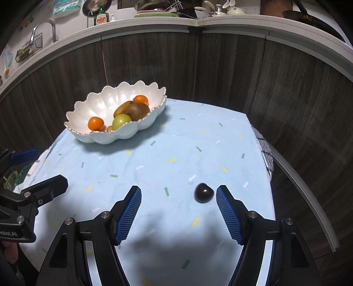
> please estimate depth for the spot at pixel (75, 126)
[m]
0.274 m
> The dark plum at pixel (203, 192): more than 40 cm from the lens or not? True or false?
False
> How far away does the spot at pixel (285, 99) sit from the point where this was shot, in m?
0.258 m
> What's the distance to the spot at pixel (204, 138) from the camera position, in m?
0.299 m
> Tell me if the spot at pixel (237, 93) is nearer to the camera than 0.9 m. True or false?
True
